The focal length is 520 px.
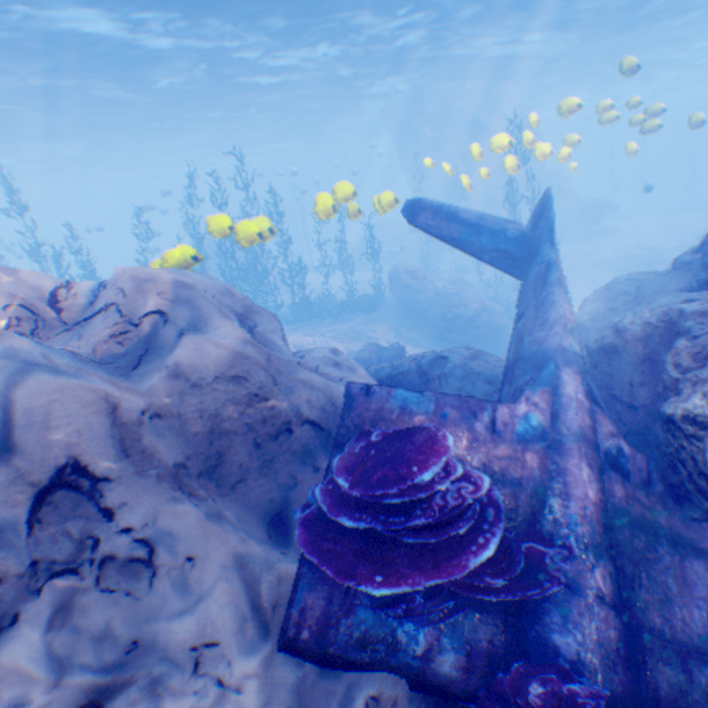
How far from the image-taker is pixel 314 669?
4.24 m

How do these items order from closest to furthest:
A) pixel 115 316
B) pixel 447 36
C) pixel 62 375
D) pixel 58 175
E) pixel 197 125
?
pixel 62 375, pixel 115 316, pixel 447 36, pixel 197 125, pixel 58 175

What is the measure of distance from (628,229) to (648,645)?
42072 millimetres

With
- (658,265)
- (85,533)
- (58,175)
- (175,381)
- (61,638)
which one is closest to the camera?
(61,638)

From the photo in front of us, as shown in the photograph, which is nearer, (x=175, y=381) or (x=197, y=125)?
(x=175, y=381)

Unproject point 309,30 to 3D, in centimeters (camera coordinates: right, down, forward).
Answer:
(-189, -1448, 2280)

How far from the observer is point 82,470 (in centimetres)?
448

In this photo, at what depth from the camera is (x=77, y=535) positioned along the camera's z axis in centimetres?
429

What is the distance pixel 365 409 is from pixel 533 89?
154ft

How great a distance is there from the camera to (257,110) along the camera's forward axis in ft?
120

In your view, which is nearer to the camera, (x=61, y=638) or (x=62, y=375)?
(x=61, y=638)

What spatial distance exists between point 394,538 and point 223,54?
2626cm

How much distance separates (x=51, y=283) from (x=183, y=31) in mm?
18954

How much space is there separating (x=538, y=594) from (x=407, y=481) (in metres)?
1.47

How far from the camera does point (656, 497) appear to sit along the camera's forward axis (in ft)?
18.4

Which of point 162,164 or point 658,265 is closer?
point 658,265

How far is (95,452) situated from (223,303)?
330cm

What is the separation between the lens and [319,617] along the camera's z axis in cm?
438

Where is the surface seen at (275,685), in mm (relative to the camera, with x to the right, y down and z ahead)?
(-552, 2421, 4040)

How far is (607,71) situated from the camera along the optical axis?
40.0 metres

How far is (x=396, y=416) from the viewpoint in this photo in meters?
5.48

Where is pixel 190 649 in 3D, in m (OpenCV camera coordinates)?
(-1.17, 2.14, 4.06)

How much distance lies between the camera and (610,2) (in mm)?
24232
